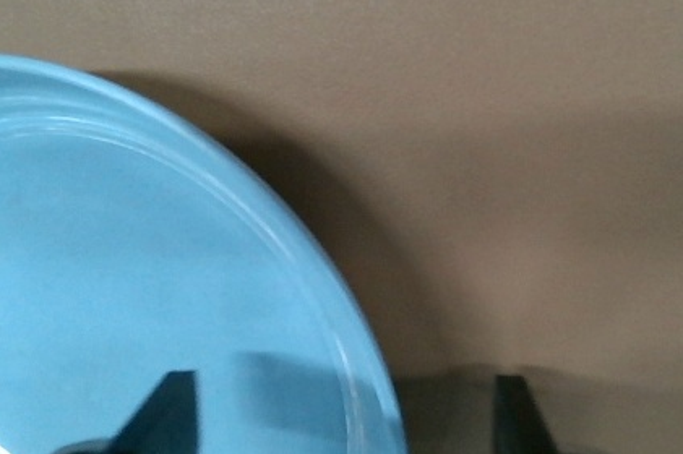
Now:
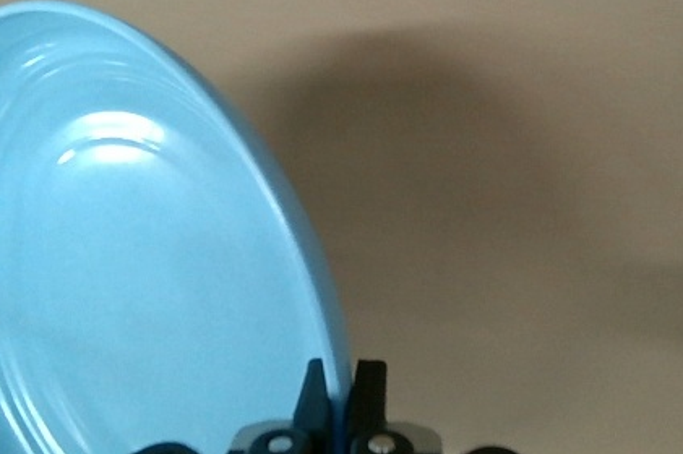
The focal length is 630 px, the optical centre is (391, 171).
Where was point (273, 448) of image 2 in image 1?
on the gripper
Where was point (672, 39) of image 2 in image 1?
out of view
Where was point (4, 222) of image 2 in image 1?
out of view
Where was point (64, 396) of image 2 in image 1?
out of view
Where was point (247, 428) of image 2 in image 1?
moved
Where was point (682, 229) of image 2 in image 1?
[367, 157]
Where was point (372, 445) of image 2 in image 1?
on the gripper
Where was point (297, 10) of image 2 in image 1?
out of view
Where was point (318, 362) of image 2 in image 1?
on the gripper
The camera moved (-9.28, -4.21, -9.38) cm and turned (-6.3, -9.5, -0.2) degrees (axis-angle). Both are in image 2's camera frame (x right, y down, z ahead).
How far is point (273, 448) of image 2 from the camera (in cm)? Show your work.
Same point in image 1: it moves with the camera, so can't triangulate
Depth by eye ≈ 11.6 cm
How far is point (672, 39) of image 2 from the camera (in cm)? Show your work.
Same point in image 1: out of view, so can't triangulate
Depth by eye ≈ 22.1 cm
